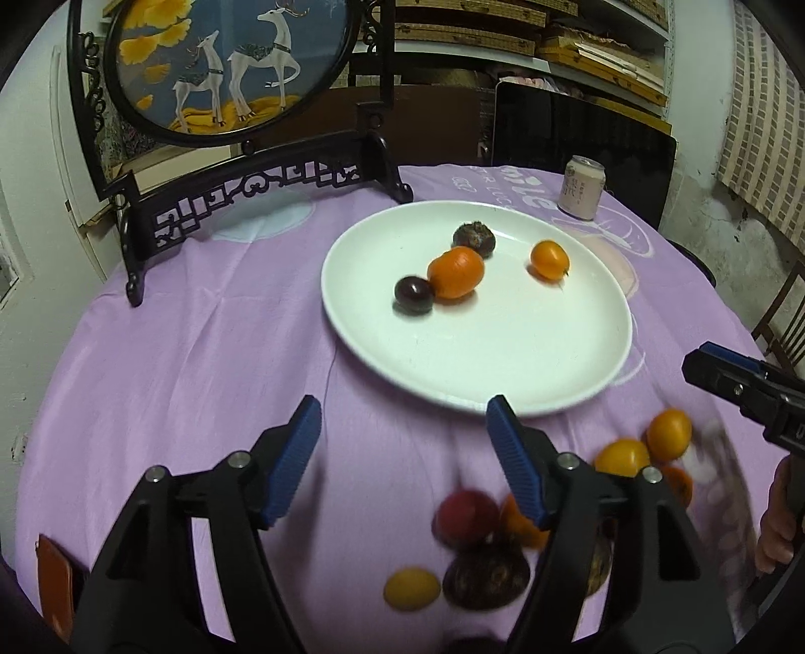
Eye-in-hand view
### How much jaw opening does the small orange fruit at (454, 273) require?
4.5 centimeters

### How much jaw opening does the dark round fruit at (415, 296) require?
3.0 centimeters

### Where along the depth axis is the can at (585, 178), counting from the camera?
35.6 centimeters

